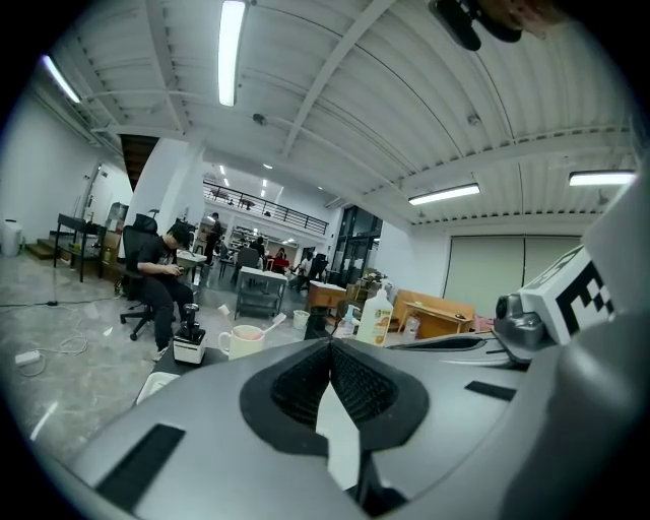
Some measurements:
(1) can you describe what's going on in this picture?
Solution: it's a wide fisheye view of a big indoor workspace with a white beamed ceiling, seen from just behind a grey gripper with black ribbed pads. a person in dark clothes sits on an office chair at the left, looking down at something in their hands, with more people and desks further back. a mug and some bottles stand just beyond the gripper.
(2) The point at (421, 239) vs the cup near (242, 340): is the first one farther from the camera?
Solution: yep
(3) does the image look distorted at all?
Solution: yes, it has strong fisheye distortion, with curved lines and dark corners.
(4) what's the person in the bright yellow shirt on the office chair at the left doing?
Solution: the person in the chair at the left is wearing dark clothes, not a bright yellow shirt, and is looking down at something in their hands.
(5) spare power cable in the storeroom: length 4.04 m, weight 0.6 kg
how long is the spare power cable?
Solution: the spare power cable is listed as 4.04 m long.
